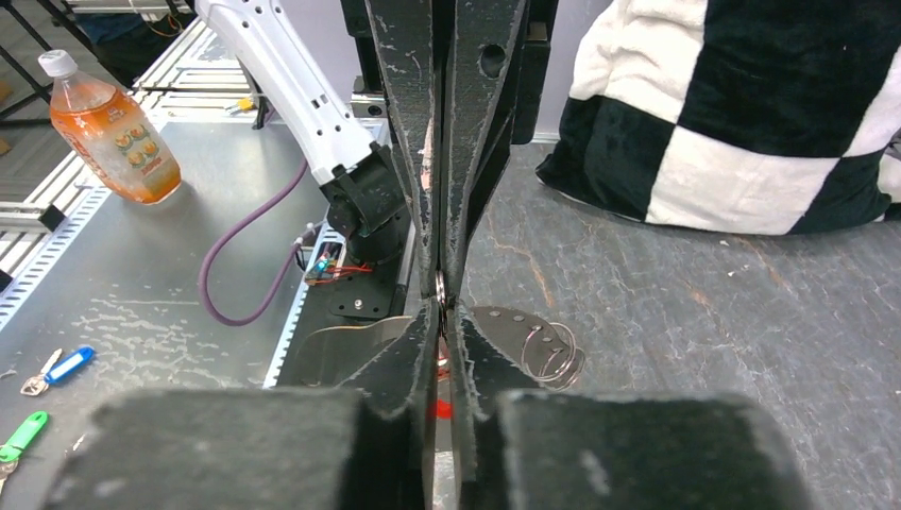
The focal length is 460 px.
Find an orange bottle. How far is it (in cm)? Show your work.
Pixel: (98, 119)
Endpoints: (77, 150), (133, 101)
Size in the image = √((133 - 77)² + (150 - 101)²) = 74 px
Real size ≈ 9.3 cm
Distance from the camera = focal length · real size / size in the image = 460 · 9.3 / 74 = 57.8 cm
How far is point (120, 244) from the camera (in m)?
0.607
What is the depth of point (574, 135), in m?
0.588
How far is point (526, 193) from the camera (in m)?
0.631
